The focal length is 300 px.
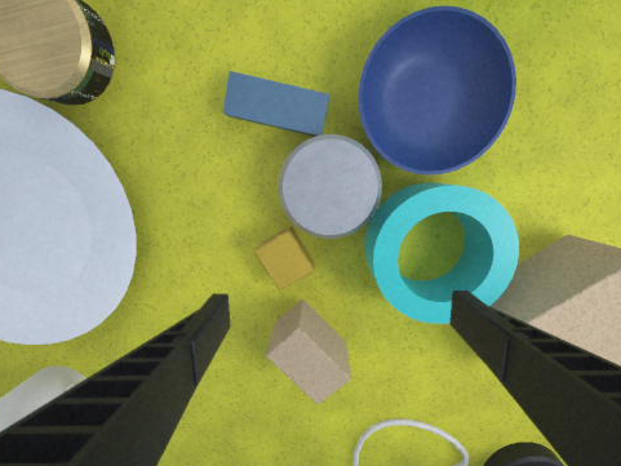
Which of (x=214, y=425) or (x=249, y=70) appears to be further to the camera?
(x=214, y=425)

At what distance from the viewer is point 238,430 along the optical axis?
0.335m

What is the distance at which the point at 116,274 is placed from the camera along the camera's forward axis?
284mm

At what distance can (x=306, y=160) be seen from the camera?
236mm

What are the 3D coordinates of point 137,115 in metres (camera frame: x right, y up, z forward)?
(-0.153, 0.104, 0.267)

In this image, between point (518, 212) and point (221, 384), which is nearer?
point (518, 212)

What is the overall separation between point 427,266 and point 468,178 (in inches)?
3.51

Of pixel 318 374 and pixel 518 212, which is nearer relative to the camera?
pixel 318 374

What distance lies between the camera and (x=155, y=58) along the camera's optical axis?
256 mm

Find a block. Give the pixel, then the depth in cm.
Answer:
(284, 257), 26.2 cm

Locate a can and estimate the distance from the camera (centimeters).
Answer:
[329, 186], 23.9 centimeters

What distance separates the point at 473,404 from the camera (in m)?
0.318

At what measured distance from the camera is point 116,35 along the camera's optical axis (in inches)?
9.99

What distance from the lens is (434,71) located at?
0.247 m

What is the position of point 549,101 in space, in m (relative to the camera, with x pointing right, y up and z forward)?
(0.206, 0.113, 0.253)

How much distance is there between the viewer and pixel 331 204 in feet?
0.795

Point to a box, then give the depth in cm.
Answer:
[309,351], 24.6 cm

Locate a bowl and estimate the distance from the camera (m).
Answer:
(437, 89), 0.250 m

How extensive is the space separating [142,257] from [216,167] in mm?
118

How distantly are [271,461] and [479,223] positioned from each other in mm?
345

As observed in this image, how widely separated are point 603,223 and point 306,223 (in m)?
0.279
